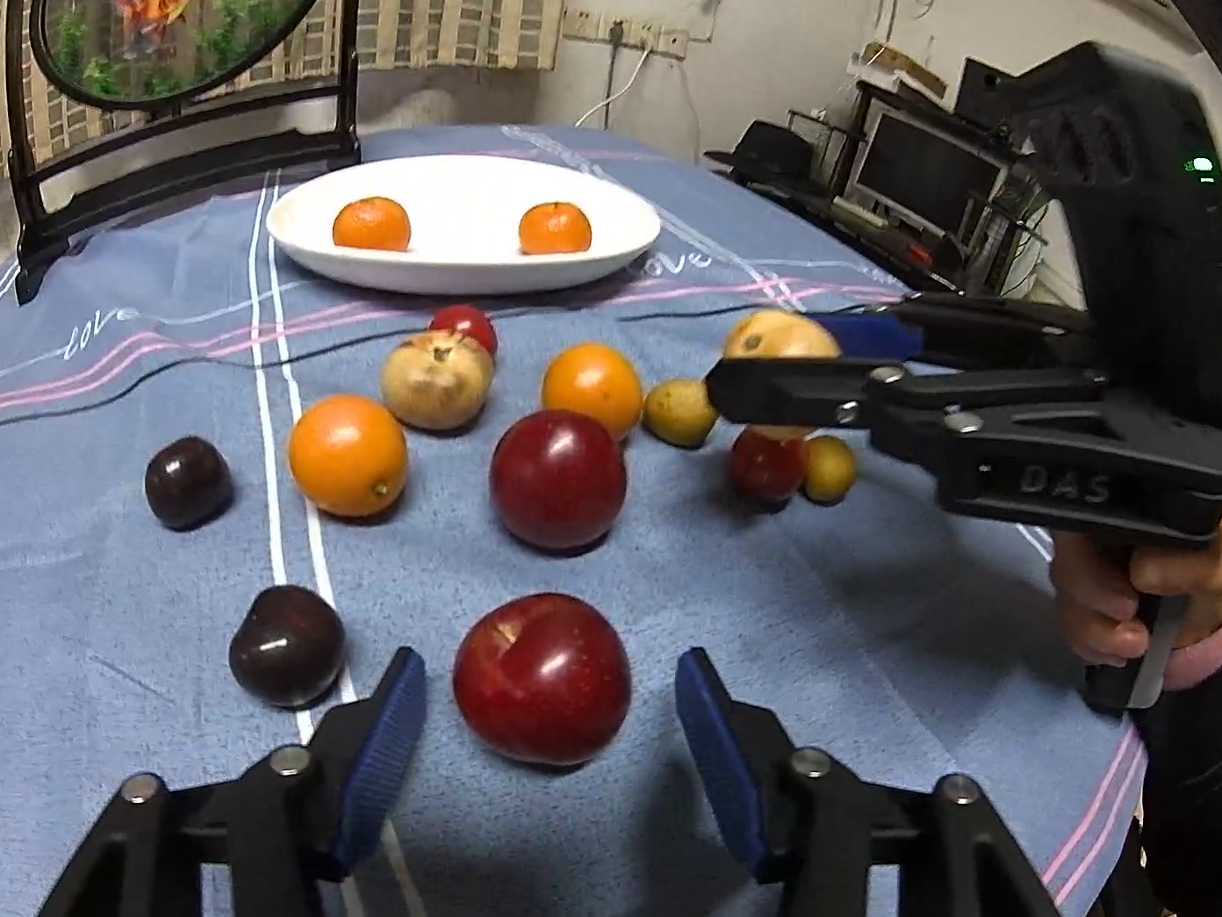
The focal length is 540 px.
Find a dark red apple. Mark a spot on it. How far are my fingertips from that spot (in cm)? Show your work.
Where the fingertips would meet: pixel (547, 658), depth: about 13.1 cm
Dark red apple: pixel (541, 680), depth: about 10.2 cm
Ahead = object depth - fingertip depth = 10.2 - 13.1 = -2.9 cm
Right of the fingertips: about -0.1 cm
Down from the fingertips: about -0.3 cm
Total distance = sqrt(ahead^2 + right^2 + down^2) = sqrt((-2.9)^2 + (-0.1)^2 + (-0.3)^2) = 2.9 cm
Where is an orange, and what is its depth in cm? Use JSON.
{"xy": [346, 450], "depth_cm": 14.7}
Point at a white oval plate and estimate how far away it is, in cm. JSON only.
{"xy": [468, 204], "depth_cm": 36.2}
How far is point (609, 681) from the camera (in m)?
0.107
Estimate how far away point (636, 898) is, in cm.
9.8
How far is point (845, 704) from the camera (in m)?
0.137
